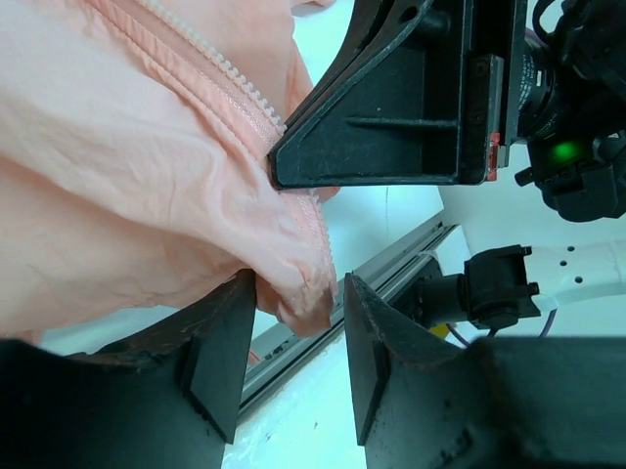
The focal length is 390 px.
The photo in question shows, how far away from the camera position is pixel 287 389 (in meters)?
0.295

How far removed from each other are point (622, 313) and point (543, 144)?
1.890 feet

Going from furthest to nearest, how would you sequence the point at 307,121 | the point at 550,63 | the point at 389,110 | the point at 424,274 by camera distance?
the point at 424,274
the point at 550,63
the point at 389,110
the point at 307,121

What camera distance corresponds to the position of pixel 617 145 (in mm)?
221

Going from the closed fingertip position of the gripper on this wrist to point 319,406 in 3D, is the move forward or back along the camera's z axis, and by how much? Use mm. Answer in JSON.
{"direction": "forward", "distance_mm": 169}

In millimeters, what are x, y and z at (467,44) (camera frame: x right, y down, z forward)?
(59, -75, 147)

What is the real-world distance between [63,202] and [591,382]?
15.4 cm

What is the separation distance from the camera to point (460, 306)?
0.478 metres

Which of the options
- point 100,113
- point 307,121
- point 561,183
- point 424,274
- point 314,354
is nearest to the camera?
point 100,113

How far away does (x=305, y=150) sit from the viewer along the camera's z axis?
0.415ft

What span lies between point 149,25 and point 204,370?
99 millimetres

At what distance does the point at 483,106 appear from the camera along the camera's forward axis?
14.7cm

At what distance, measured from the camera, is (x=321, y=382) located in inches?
12.91

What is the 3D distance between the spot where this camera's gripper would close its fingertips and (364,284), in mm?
32

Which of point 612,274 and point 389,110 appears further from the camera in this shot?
point 612,274

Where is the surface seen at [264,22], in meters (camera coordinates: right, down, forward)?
(-0.042, -0.187, 0.331)

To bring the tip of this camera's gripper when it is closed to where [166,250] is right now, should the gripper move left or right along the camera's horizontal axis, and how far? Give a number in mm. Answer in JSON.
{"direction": "left", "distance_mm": 50}

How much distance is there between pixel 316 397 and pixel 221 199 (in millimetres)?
250

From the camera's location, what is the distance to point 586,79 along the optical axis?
196 millimetres

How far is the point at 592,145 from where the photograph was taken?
219mm

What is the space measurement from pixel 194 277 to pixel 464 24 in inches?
5.62

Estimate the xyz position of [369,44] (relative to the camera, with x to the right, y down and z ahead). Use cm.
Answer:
(2.1, -7.2, 14.3)

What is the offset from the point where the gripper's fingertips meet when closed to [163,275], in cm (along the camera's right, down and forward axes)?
(-5.3, -0.2, 0.4)

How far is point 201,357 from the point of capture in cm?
7.9

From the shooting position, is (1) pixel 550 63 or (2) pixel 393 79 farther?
(1) pixel 550 63

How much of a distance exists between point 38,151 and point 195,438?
0.266 ft

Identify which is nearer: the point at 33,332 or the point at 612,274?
the point at 33,332
